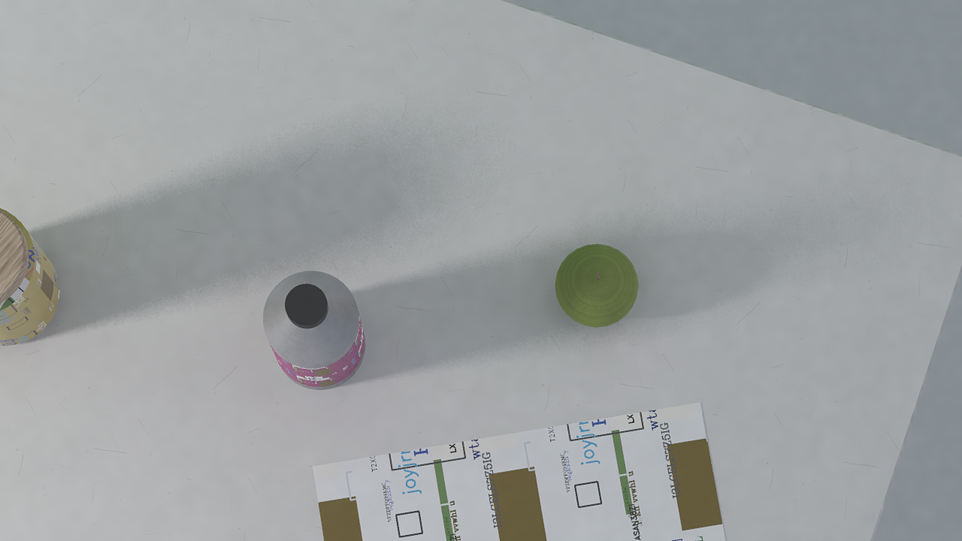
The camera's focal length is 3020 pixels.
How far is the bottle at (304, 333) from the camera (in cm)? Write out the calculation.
Actual size: about 6.7 cm
Opposite edges: (271, 347), (359, 312)
Size in the image = sqrt((359 - 271)^2 + (347 - 312)^2) = 95 px
Distance = focal length * actual size / size in the image = 3020 * 6.7 / 95 = 213.0 cm
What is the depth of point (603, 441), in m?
2.280
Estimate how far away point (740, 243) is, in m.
2.309
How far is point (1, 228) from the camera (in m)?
2.161
